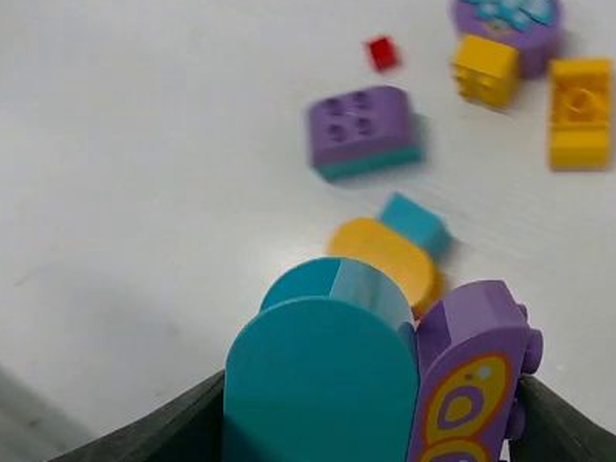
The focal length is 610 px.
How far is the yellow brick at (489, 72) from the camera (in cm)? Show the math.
Actual span ≈ 3.8 cm
Edge pixels: (453, 62), (516, 81)
Span in the image = √((516 − 453)² + (81 − 62)²) = 66 px
Distance = focal length × actual span / span in the image = 610 × 3.8 / 66 = 35.1 cm
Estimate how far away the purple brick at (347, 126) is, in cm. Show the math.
Actual span ≈ 5.9 cm
Edge pixels: (309, 136), (411, 112)
Span in the image = √((411 − 309)² + (136 − 112)²) = 105 px
Distance = focal length × actual span / span in the image = 610 × 5.9 / 105 = 34.3 cm
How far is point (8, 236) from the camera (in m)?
0.428
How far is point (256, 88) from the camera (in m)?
0.399
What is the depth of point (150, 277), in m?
0.392
